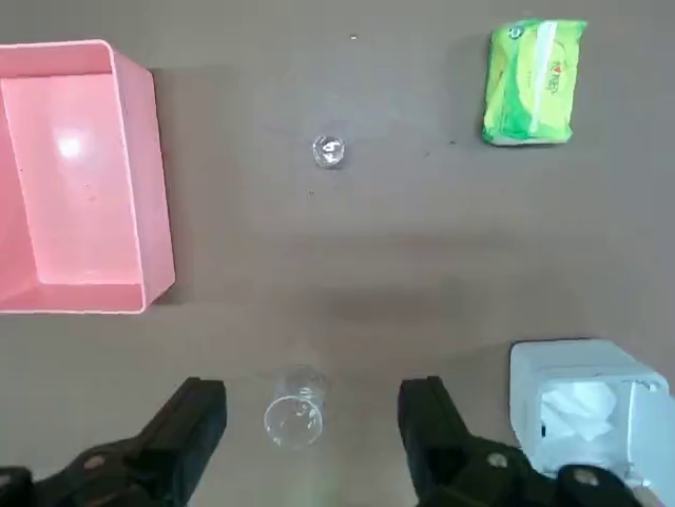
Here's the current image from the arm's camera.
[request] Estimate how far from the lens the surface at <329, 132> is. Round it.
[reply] 22 in
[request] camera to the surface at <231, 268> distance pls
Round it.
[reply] 24 in
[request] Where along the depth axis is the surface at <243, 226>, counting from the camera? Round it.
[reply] 23 in
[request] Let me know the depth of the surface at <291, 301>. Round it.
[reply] 24 in
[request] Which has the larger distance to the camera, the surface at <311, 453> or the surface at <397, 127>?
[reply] the surface at <311, 453>
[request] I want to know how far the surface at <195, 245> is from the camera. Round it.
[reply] 23 in
